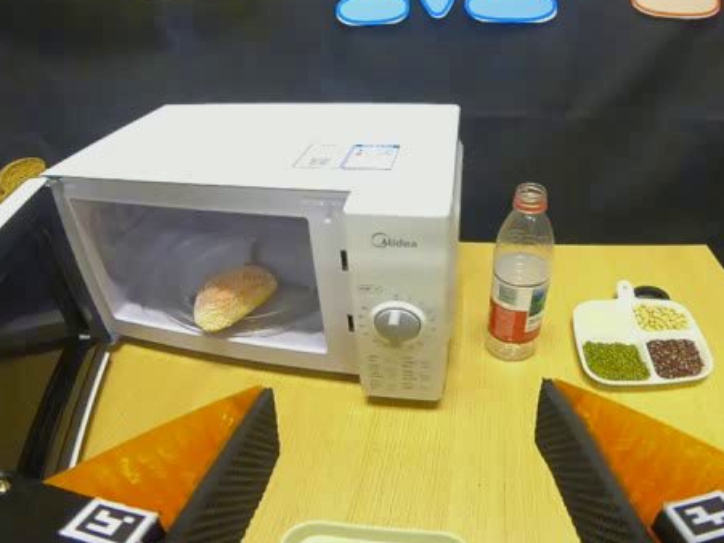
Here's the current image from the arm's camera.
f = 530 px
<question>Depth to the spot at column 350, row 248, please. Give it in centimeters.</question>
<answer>38.9</answer>
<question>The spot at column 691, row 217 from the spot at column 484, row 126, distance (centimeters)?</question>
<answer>41.4</answer>
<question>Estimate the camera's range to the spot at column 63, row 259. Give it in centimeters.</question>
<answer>48.2</answer>
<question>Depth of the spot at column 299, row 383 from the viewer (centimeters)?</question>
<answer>53.3</answer>
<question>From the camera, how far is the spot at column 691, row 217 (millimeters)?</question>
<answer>757</answer>
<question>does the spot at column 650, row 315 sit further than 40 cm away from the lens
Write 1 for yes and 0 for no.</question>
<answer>1</answer>
